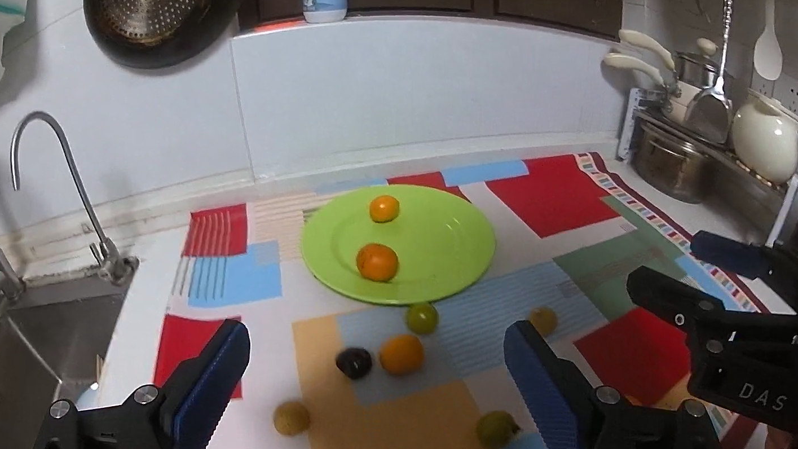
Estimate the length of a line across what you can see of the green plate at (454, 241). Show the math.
Physical span ≈ 21.3 cm
Edge pixels: (300, 245), (496, 245)
Apparent span = 496 - 300 = 196 px
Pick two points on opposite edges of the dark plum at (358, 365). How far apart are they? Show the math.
Physical span ≈ 2.7 cm
Edge pixels: (343, 349), (367, 375)
Apparent span = √((367 - 343)² + (375 - 349)²) = 35 px
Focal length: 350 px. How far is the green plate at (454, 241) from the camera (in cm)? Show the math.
Distance = focal length · physical span / apparent span = 350 · 21.3 / 196 = 38.0 cm
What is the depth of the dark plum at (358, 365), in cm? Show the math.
Distance = focal length · physical span / apparent span = 350 · 2.7 / 35 = 27.0 cm
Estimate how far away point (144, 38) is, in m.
0.287
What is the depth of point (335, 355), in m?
0.276
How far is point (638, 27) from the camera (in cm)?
48.1
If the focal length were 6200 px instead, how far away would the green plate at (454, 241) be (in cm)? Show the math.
Distance = focal length · physical span / apparent span = 6200 · 21.3 / 196 = 673.8 cm
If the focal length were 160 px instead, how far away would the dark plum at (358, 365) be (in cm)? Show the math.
Distance = focal length · physical span / apparent span = 160 · 2.7 / 35 = 12.3 cm
